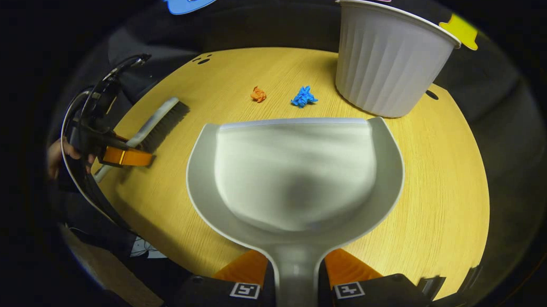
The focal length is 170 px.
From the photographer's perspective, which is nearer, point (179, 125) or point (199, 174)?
point (199, 174)

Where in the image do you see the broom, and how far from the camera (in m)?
[156,125], 0.290 m

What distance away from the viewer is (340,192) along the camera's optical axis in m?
0.151

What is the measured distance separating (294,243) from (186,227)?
18.8 cm

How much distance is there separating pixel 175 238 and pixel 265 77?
44.4 cm

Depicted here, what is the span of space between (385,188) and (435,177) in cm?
19.2

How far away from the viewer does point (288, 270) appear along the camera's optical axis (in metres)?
0.085

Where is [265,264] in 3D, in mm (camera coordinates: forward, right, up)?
(93, -9, -86)

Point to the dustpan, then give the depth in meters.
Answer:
(295, 175), 0.169 meters

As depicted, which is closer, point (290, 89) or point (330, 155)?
point (330, 155)

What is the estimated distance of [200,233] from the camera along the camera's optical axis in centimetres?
20.5

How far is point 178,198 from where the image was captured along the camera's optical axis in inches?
9.51

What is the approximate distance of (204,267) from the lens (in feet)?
0.567

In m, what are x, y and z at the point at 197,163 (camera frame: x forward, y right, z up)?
(0.160, -0.078, -0.010)

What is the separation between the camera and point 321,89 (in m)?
0.345

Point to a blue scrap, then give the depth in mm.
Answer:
[302, 97], 299 mm

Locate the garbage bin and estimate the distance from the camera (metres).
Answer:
[387,59], 0.166 metres

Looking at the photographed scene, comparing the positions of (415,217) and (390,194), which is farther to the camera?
(415,217)

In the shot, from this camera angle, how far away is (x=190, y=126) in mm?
333

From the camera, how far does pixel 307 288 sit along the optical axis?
0.068 m

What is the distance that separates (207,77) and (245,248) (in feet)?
1.745

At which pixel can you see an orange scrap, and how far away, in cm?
[258,95], 33.2 cm
